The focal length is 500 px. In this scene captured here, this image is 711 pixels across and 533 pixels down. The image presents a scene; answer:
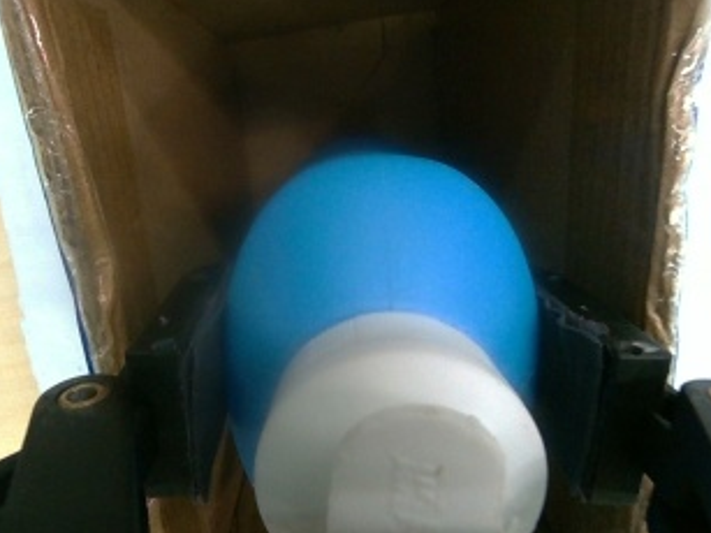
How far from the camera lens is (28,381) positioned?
0.28 meters

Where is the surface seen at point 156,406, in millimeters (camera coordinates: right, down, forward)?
(-29, 20, 71)

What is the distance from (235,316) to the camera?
0.09 meters

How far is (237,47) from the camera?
0.719ft

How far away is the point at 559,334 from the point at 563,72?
59mm

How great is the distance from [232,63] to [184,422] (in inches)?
7.29

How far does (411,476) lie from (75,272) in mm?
61

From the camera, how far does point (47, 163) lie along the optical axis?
0.245 ft

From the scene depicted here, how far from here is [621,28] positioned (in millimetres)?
88

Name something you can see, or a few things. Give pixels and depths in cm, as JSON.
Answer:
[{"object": "cardboard box", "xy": [105, 161], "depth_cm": 8.6}, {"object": "blue bulb", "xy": [383, 274], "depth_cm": 7.8}, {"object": "white cap", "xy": [401, 432], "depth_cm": 5.8}]

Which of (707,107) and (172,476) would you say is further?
(707,107)

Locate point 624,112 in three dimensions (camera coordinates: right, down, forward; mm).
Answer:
(46, -26, 89)

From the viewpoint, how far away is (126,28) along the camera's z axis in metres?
0.10

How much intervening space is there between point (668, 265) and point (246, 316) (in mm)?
69

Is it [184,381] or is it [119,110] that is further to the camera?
[119,110]

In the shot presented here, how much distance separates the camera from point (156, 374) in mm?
70

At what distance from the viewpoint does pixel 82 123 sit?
7.9 centimetres

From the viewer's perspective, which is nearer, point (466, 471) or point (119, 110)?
point (466, 471)
